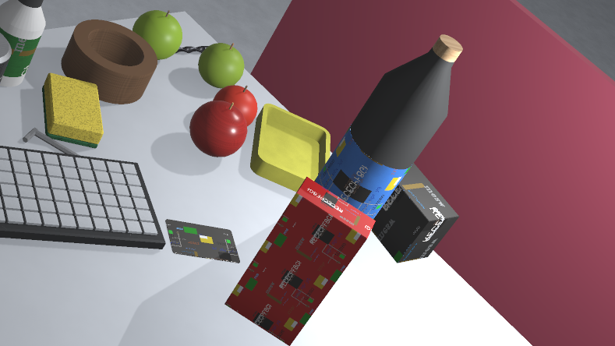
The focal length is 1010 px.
Question: If I'm looking through this camera, how far away is the tray at (x=288, y=147)?
Answer: 1.40 metres

Question: If I'm looking through this camera, how far away is the surface at (x=423, y=239)?
Answer: 1.32 metres

Question: If I'm looking through this camera, how far away is the card at (x=202, y=241)?
Answer: 1.17 metres

Question: If I'm looking through this camera, how far away is the hex key at (x=47, y=140)?
Answer: 1.17 metres

